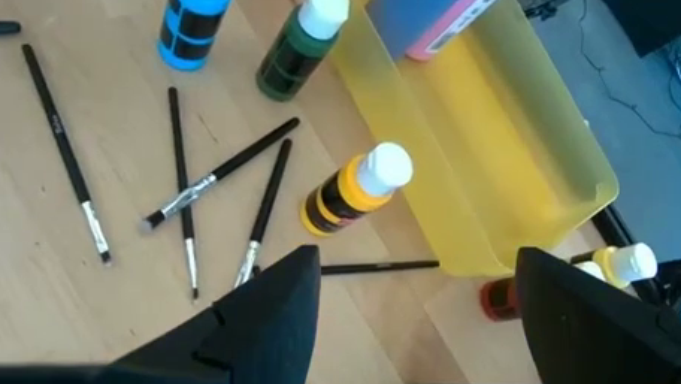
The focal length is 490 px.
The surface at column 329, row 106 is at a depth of 15.4in.
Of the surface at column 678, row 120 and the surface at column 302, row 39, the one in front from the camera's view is the surface at column 302, row 39.
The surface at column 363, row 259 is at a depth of 14.1in.
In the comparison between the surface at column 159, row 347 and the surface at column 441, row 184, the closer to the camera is the surface at column 159, row 347.
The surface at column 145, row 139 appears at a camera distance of 12.5in.
